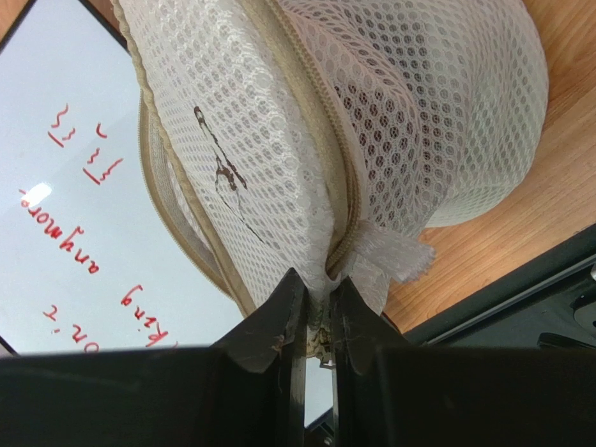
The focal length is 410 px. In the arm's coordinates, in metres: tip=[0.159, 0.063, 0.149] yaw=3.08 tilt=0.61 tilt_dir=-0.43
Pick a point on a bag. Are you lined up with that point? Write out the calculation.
Bag: pixel (378, 124)
Where the gripper would land if lowered vertically: (453, 130)
Error right in the picture ≈ 0.011 m (measured in the arm's xy plane; from this camera angle, the point appears left of the landing spot)
Error up in the picture ≈ 0.055 m
Picture right, in the arm's axes = (cos(yaw), sin(yaw)) = (cos(3.08), sin(3.08)) = (-0.998, 0.062)
Picture up, in the arm's axes = (-sin(yaw), cos(yaw)) = (-0.062, -0.998)
Move = error right × picture right + error up × picture up = 0.011 × (-0.998, 0.062) + 0.055 × (-0.062, -0.998) = (-0.014, -0.054) m
Target = tip + move = (0.159, 0.063) + (-0.014, -0.054) = (0.145, 0.009) m
Length of the move = √((-0.014)² + (-0.054)²) = 0.056 m
Lined up (within 0.02 m)? 0.056 ≥ 0.02, so no
